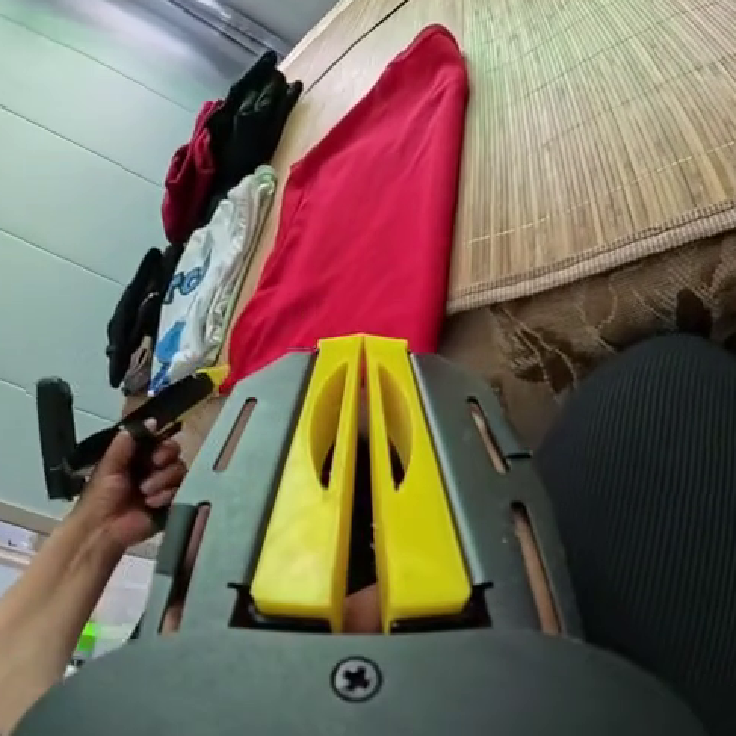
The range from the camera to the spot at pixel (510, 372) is 0.26 meters.
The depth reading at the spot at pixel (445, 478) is 0.08 meters.
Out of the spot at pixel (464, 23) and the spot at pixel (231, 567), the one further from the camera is the spot at pixel (464, 23).
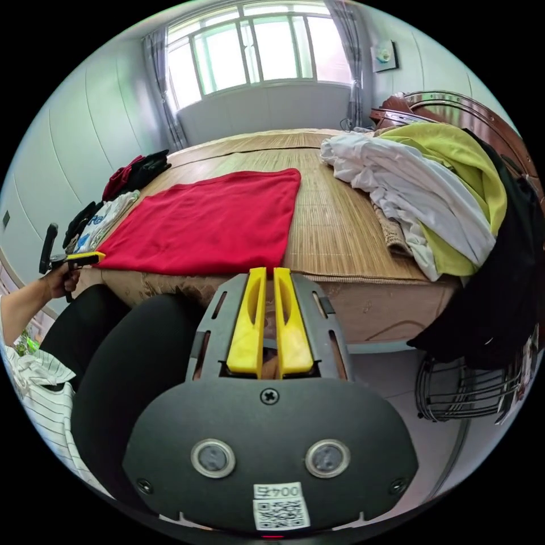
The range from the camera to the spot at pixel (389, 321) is 0.23 meters.
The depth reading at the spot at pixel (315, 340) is 0.07 meters.
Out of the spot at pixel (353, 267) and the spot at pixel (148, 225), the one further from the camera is the spot at pixel (148, 225).
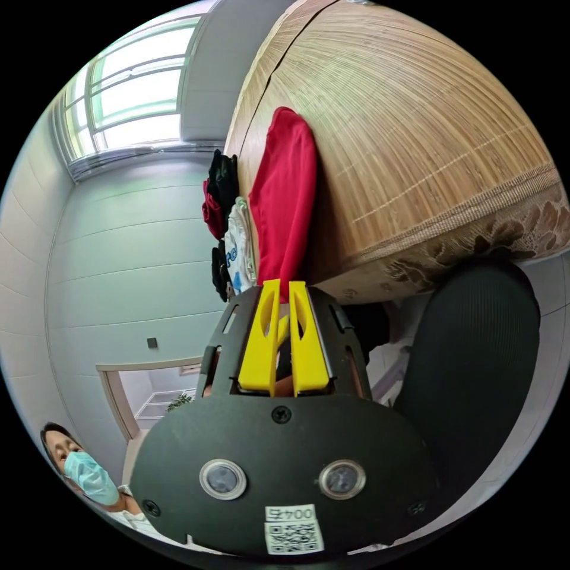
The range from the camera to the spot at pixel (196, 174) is 1.78 meters.
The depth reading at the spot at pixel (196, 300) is 1.61 meters.
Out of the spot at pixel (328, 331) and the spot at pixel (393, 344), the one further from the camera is the spot at pixel (393, 344).
